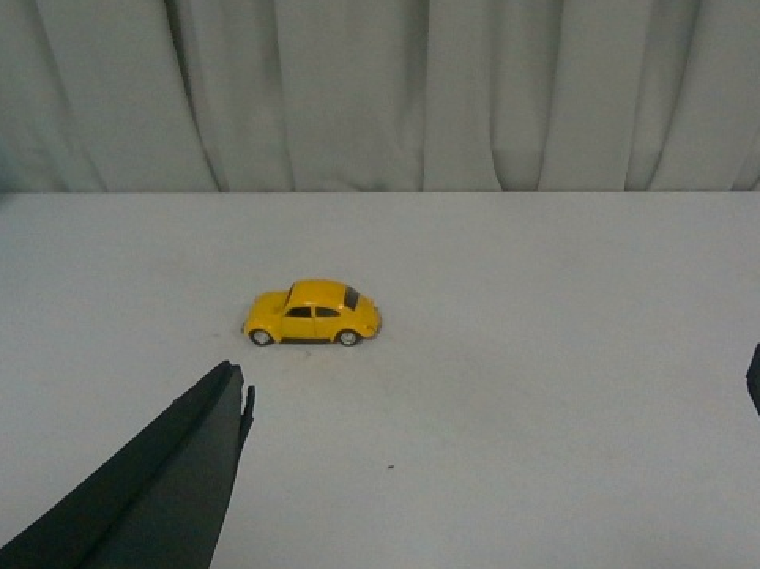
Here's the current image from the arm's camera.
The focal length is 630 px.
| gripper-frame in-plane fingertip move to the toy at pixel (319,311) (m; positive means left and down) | [+0.082, +0.213] |
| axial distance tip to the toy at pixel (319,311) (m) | 0.287 |
